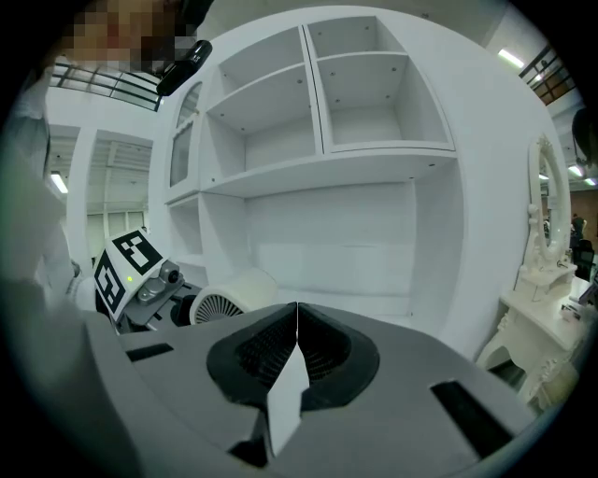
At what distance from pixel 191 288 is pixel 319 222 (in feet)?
1.461

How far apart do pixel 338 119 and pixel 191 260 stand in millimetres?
810

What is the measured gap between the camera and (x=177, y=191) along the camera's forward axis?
1.393 feet

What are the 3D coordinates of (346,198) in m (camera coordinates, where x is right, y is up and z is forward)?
(0.166, 0.137, 0.483)

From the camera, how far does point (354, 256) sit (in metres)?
0.498

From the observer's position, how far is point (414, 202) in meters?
0.399

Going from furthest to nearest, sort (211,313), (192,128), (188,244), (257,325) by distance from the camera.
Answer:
(188,244)
(192,128)
(211,313)
(257,325)

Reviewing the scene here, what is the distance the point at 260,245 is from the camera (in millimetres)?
630

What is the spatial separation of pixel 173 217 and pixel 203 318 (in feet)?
2.136

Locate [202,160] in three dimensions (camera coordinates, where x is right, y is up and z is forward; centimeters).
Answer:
(-33.3, 26.2, 39.0)

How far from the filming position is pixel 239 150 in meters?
0.558

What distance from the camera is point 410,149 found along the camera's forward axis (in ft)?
0.663

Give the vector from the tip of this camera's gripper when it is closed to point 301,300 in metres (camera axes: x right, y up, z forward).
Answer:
(0.013, -0.224, 0.474)

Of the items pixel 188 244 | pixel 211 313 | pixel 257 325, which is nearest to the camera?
pixel 257 325

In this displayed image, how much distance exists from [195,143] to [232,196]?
0.245m

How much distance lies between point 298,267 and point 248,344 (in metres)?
0.537

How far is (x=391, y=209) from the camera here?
433 mm

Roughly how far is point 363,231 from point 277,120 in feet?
1.900

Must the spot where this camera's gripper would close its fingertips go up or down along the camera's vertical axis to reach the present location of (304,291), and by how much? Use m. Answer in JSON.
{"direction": "down", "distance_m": 0.183}

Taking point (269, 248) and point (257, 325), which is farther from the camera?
point (269, 248)

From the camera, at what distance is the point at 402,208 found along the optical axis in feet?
1.376

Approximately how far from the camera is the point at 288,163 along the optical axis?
28.5 centimetres

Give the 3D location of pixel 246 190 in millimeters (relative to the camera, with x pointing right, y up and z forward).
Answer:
(-191, 163, 471)

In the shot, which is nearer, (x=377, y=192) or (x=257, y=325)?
(x=257, y=325)

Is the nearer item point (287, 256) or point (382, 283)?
point (382, 283)

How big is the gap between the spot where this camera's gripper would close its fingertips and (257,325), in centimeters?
4.5

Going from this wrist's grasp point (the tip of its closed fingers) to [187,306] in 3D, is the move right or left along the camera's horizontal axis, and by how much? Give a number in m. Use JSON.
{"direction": "left", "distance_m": 0.145}
